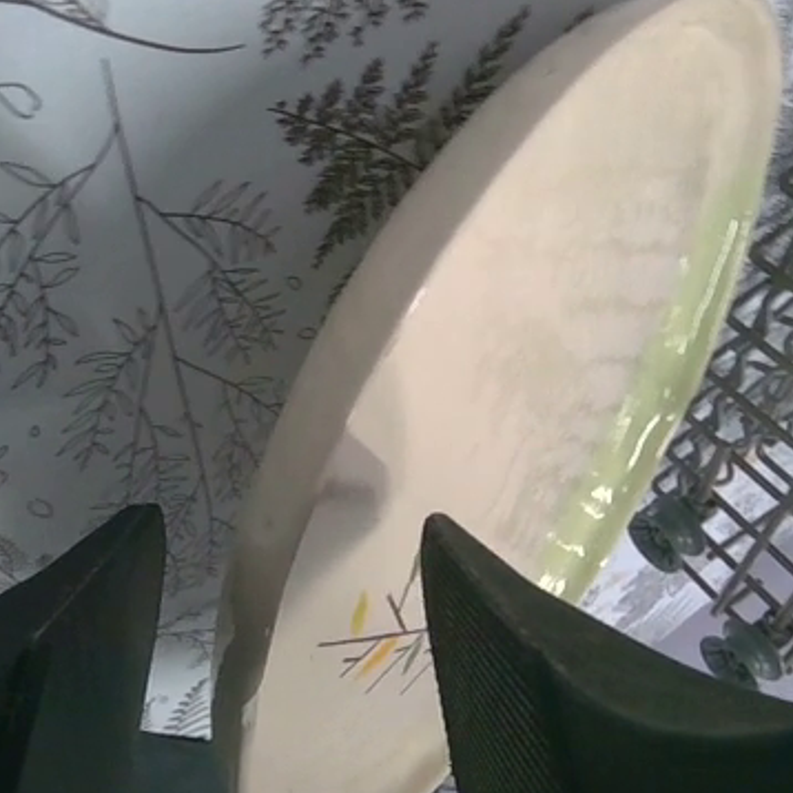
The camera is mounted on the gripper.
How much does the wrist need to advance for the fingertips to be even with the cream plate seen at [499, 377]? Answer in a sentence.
The cream plate seen at [499, 377] lies ahead of the gripper tips, along the gripper axis, by 4.3 cm.
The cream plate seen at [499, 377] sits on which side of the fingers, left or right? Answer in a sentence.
To reach the cream plate seen at [499, 377], the hand has to go right.
